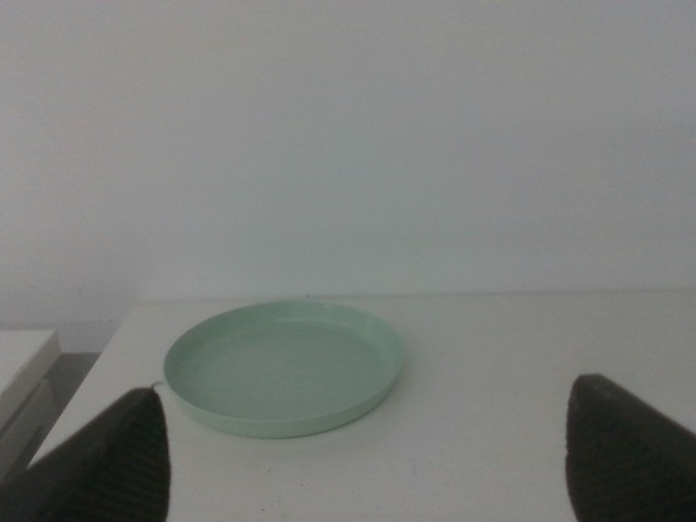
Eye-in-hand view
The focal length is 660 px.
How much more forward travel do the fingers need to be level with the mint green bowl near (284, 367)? 36.5 centimeters
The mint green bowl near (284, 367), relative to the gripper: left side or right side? left
